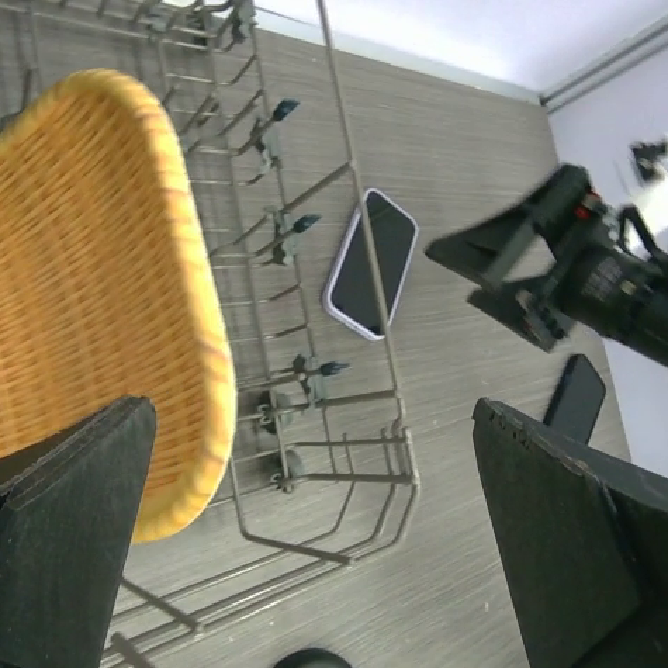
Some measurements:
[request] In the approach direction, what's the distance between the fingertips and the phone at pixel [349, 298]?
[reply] About 284 mm.
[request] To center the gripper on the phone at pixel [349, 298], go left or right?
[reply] For the phone at pixel [349, 298], it's right.
